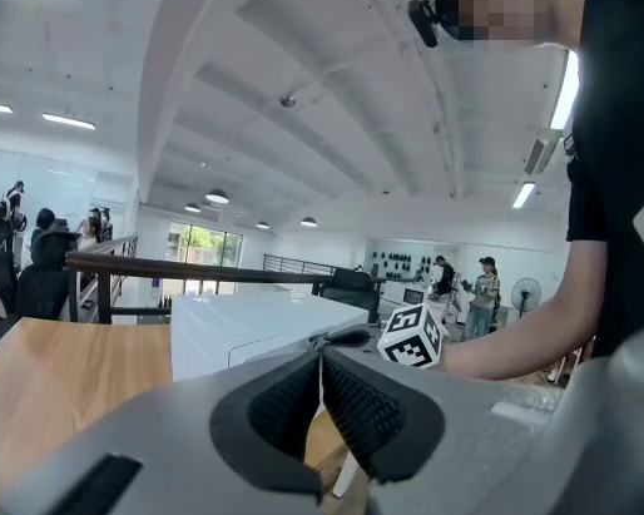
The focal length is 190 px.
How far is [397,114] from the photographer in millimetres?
2409

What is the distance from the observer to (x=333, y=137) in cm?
329.3

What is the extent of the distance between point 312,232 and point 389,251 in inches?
89.71

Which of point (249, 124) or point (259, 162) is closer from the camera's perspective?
point (249, 124)

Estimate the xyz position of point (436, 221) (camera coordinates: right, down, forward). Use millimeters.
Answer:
(3048, -960, 4524)

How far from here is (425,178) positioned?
4069mm

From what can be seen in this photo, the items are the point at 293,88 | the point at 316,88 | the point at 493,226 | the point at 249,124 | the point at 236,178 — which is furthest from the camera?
the point at 236,178

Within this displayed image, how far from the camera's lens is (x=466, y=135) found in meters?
2.353

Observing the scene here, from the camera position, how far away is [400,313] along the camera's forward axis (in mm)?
284

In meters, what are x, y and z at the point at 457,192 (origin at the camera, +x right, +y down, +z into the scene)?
(3.350, -1.599, 3.922)

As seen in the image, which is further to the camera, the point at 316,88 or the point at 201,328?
the point at 316,88

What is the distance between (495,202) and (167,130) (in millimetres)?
7950

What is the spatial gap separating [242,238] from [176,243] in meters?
2.214

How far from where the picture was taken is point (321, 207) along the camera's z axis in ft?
18.570

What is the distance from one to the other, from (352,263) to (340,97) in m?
3.890

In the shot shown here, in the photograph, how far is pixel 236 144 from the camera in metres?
3.577

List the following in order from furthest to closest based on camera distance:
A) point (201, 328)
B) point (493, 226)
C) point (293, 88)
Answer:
point (493, 226) → point (293, 88) → point (201, 328)

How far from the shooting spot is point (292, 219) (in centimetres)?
579.6

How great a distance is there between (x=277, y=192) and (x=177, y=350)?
569.7 cm

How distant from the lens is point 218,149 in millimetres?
3759

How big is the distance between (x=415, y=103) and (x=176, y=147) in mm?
5218

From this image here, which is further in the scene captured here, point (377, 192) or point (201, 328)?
point (377, 192)

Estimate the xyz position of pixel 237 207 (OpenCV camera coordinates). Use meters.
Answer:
(-2.762, -1.631, 5.760)
